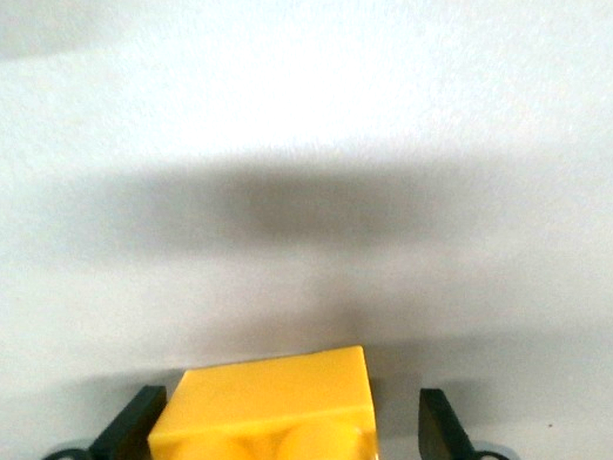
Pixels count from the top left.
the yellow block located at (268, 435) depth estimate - 13 centimetres.
